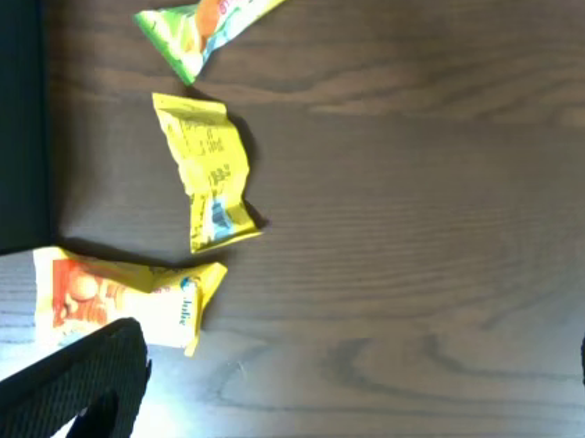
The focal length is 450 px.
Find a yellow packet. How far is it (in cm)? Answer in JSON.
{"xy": [93, 291], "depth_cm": 28.6}
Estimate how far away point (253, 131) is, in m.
0.347
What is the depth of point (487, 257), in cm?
38.6
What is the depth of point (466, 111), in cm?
38.9
